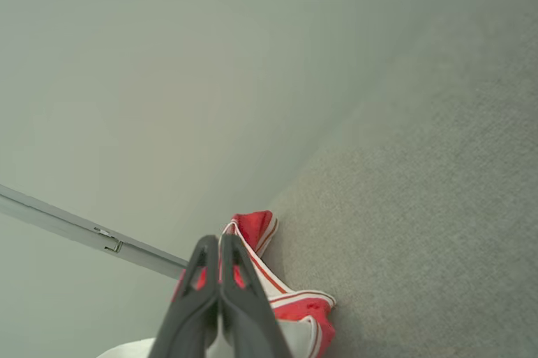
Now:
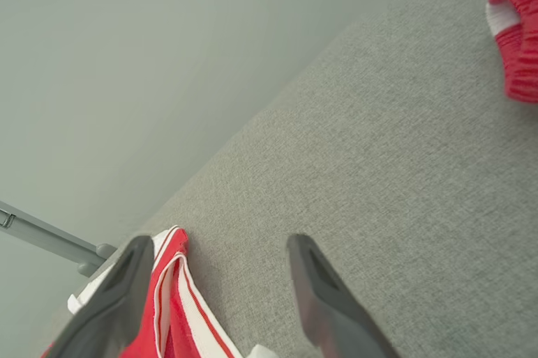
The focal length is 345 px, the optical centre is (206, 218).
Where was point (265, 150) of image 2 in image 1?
[353, 163]
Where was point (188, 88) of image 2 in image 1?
[265, 108]
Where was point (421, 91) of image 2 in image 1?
[509, 93]
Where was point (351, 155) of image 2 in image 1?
[442, 162]
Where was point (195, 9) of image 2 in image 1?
[265, 35]
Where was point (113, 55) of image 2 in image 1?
[195, 90]
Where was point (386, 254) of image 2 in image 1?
[488, 255]
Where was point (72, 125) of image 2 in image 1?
[164, 157]
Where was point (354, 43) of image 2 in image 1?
[433, 50]
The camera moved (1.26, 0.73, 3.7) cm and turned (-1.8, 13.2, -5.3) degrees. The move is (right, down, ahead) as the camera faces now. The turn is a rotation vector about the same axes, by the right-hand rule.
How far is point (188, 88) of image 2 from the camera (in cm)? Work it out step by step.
In image 1: (265, 108)
Lens distortion: small
Corrected for the turn = (265, 108) rotated by (1.8, -13.2, 5.3) degrees = (196, 100)
Parallax in y = 100 - 88 = 12 px
Pixels from centre = 100 - 218 = -118 px
Depth = (focal length · move down - pixels from centre · move ahead) / parallax = (345 · 0.73 - (-118) · 3.7) / 12 = (251.85 - (-436.6)) / 12 = 688.45 / 12 = 57.4 cm
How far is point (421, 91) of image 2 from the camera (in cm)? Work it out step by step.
In image 1: (509, 93)
Lens distortion: too large to triangulate
Depth ≈ 20.1 cm
